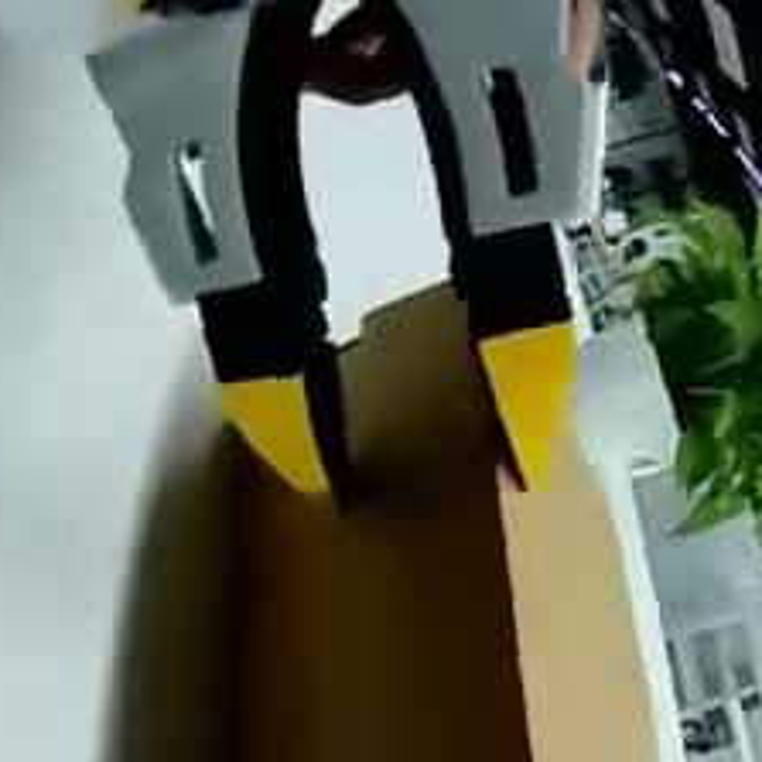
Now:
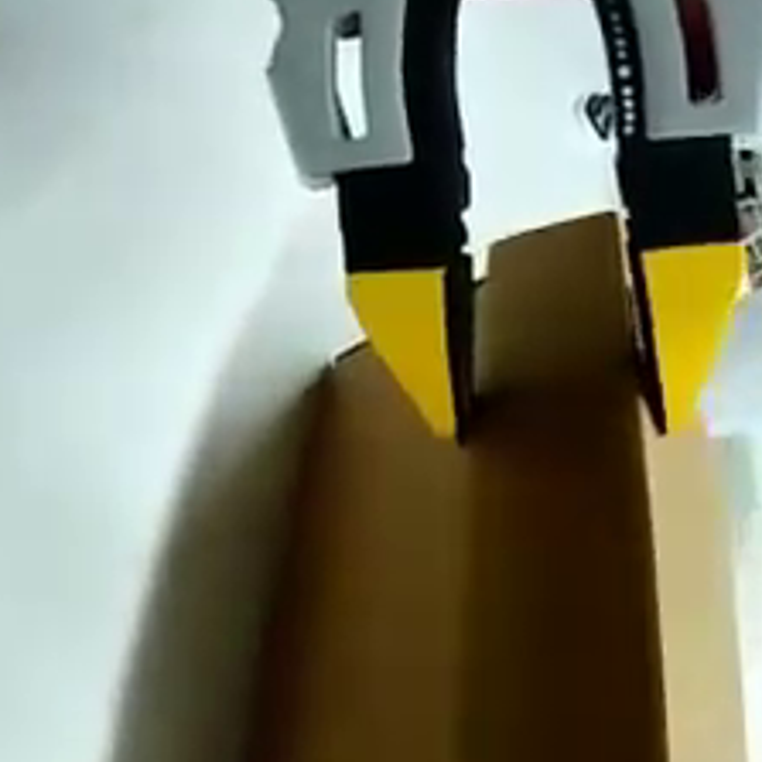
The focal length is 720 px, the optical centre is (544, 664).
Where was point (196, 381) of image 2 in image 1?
[123, 412]
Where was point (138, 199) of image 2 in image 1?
[67, 216]
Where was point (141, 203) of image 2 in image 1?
[70, 220]
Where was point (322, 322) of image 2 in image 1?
hidden
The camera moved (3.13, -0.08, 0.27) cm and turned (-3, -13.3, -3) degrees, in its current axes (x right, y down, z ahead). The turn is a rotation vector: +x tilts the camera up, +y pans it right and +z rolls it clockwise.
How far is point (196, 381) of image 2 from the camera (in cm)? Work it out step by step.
Same point in image 1: (123, 412)
Lens distortion: too large to triangulate
Depth by eye ≈ 18.8 cm
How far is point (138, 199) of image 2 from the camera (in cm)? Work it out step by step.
Same point in image 1: (67, 216)
Lens distortion: too large to triangulate
Depth by eye ≈ 16.8 cm
